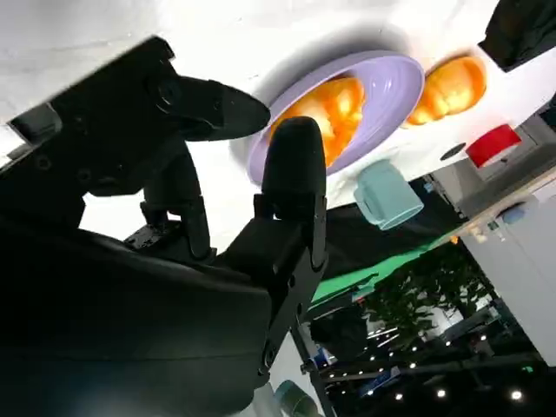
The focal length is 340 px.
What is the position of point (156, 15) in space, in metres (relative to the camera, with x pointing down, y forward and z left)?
(-0.107, 0.183, 0.066)

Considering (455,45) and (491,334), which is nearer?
(455,45)

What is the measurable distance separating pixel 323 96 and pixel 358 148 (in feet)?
0.494

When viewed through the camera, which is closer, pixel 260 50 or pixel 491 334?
pixel 260 50

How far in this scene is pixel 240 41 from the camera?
223 millimetres

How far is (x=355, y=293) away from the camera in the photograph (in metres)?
1.512

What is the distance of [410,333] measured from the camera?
169.19 inches

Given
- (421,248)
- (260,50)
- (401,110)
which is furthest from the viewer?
(421,248)

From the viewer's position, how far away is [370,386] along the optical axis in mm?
4607

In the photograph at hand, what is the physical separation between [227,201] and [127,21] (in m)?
0.259

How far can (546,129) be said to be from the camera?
1700mm

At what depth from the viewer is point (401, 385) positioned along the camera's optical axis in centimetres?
449.3

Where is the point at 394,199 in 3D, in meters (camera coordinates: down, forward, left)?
(-0.019, 0.525, -0.180)

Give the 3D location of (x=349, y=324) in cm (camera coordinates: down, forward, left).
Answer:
(116.8, 351.6, -74.0)

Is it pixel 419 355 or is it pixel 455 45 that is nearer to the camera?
pixel 455 45

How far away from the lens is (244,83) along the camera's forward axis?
25.8cm

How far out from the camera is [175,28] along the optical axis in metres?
0.195

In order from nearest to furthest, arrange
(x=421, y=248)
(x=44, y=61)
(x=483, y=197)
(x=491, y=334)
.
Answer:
(x=44, y=61) < (x=421, y=248) < (x=483, y=197) < (x=491, y=334)

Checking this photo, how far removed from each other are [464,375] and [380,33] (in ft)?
16.890

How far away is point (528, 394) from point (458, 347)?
84.1 cm

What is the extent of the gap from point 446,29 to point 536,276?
2.425 meters

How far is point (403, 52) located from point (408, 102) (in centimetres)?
5.7

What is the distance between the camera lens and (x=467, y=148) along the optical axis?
723 mm
